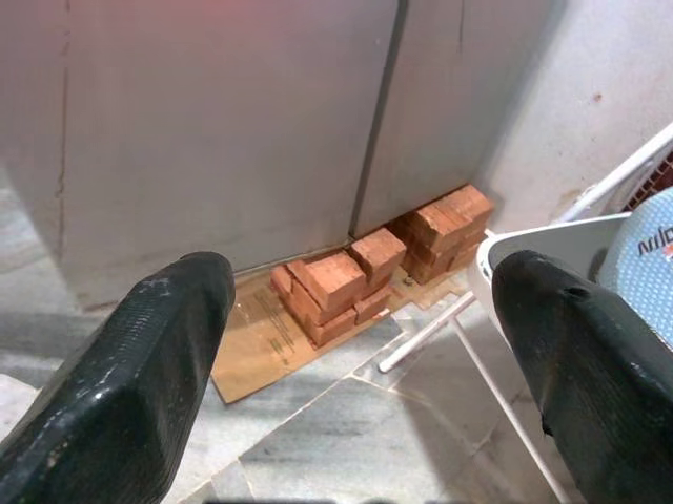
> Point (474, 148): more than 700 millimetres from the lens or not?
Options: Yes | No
Yes
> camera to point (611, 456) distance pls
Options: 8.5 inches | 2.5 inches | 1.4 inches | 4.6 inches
2.5 inches
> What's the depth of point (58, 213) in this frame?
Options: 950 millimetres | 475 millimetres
475 millimetres
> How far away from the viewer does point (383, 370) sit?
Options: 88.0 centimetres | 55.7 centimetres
88.0 centimetres
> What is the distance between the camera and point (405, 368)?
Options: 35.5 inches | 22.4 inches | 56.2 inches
35.5 inches
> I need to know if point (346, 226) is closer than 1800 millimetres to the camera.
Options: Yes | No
Yes
